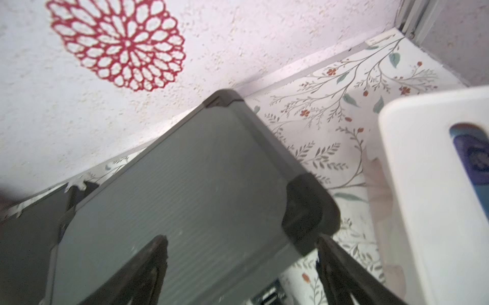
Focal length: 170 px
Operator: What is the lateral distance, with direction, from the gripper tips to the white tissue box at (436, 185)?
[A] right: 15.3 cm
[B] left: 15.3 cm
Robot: A
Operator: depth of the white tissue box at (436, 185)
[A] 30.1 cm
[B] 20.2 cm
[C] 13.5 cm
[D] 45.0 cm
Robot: C
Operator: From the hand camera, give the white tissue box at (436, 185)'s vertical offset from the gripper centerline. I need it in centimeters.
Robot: up: 0.4 cm
